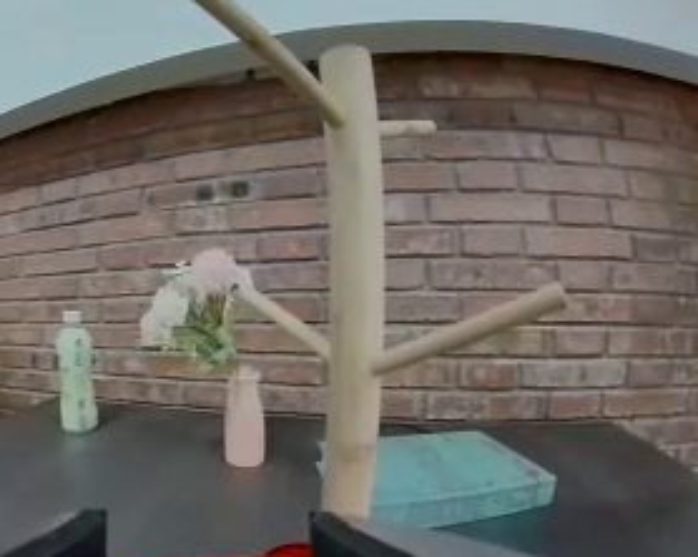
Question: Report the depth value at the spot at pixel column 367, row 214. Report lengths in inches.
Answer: 5.9 inches

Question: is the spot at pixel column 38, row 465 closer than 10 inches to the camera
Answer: No

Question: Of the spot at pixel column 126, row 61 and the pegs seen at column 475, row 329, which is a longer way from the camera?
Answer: The spot at pixel column 126, row 61

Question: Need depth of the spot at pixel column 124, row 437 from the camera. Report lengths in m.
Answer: 0.509 metres

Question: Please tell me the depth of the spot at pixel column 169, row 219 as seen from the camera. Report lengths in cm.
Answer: 71.3 centimetres

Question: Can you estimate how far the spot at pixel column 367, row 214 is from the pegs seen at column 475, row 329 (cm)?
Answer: 5.7 centimetres

